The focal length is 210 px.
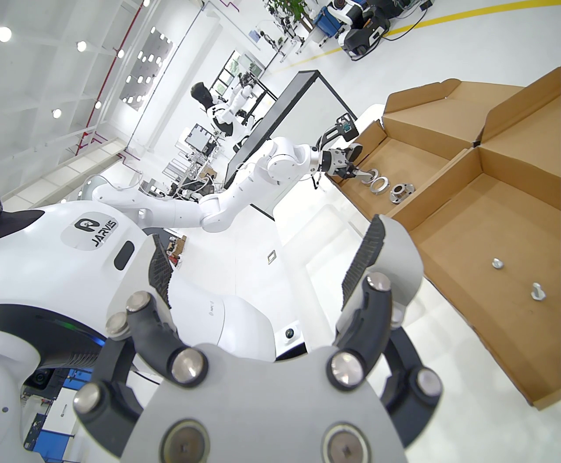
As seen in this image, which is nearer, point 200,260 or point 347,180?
point 347,180

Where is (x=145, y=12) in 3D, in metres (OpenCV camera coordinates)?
(-2.392, -4.050, 3.766)

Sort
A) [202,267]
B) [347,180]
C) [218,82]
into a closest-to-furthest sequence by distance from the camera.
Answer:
1. [347,180]
2. [202,267]
3. [218,82]

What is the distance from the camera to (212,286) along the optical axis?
283.8 centimetres

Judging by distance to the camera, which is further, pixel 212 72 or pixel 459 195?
pixel 212 72

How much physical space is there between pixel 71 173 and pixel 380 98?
594.4 cm

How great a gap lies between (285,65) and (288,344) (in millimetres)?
5236

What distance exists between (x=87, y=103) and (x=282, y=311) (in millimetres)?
6076

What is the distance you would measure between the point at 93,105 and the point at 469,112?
22.024ft

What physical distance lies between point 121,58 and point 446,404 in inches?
251.66

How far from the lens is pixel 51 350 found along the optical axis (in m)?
0.29

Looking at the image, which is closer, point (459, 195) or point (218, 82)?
point (459, 195)

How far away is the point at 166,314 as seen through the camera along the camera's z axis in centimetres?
8.1

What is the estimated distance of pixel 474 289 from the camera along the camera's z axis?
0.30 metres

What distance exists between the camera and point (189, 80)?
4.48m

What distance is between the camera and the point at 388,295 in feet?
0.23

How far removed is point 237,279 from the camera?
8.080ft

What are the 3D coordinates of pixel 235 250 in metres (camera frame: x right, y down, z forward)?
(-0.495, 0.399, 2.941)

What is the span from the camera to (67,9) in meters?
2.81

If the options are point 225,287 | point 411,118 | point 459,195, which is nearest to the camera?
point 459,195

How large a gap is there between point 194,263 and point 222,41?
14.637ft

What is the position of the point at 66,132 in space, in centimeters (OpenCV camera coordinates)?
(-447.4, -197.6, 441.8)

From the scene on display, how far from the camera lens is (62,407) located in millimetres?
2314
